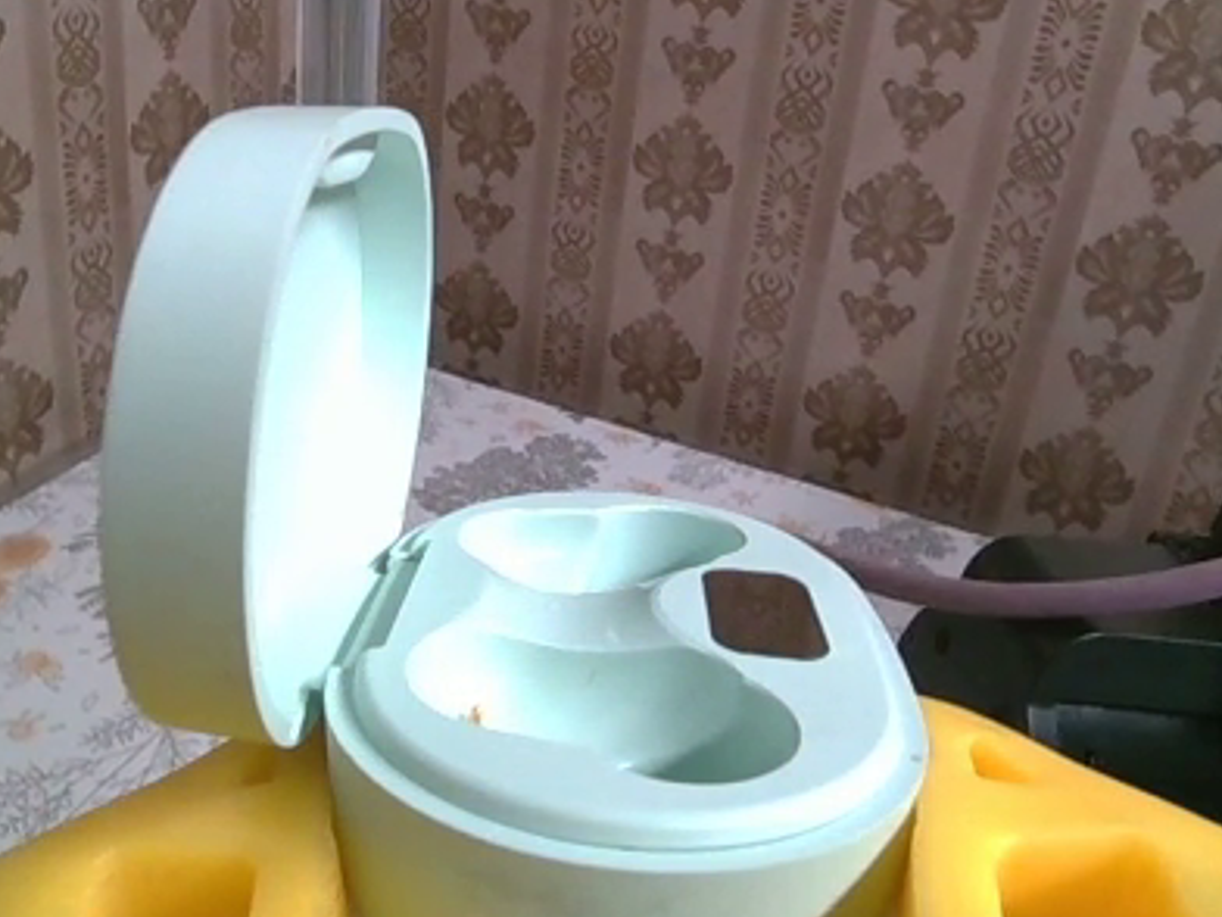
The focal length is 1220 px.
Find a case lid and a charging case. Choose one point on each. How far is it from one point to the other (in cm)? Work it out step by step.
Case lid: pixel (297, 460), depth ≈ 9.0 cm
Charging case: pixel (625, 818), depth ≈ 6.3 cm
Offset across the image ≈ 2.8 cm
Depth offset = 9.0 - 6.3 = 2.7 cm
Distance = √(offset across the image² + depth offset²) = √(2.8² + 2.7²) = 3.9 cm
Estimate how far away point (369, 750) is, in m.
0.070
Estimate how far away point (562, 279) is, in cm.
85.2
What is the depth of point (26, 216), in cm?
65.7
